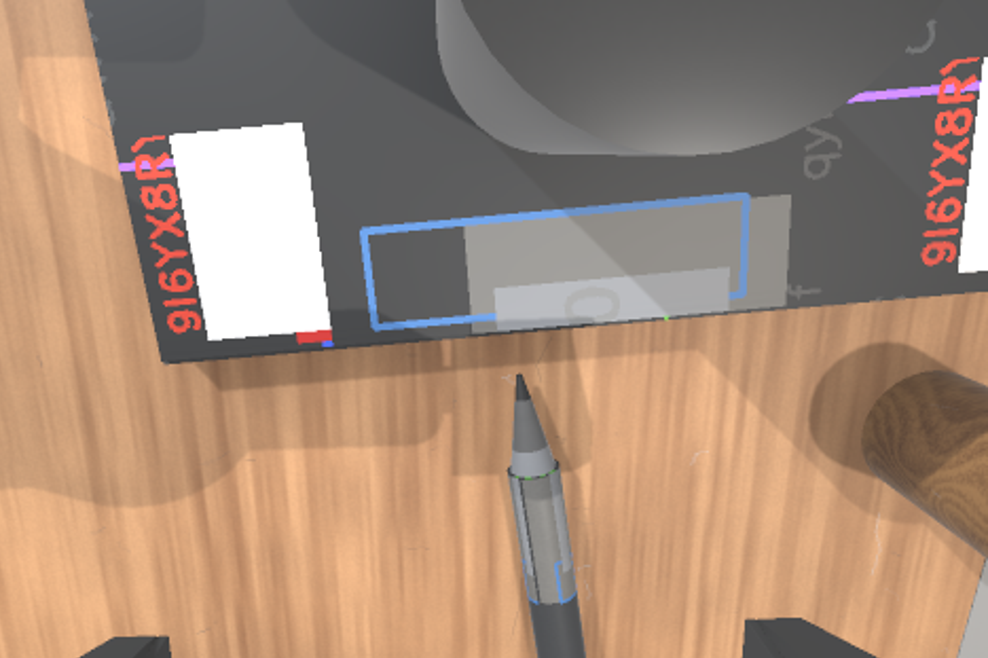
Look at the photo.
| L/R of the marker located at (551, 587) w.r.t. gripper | right |
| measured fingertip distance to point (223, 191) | 98 mm |
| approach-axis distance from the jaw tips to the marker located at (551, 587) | 57 mm |
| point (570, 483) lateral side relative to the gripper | right |
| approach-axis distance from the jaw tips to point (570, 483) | 68 mm |
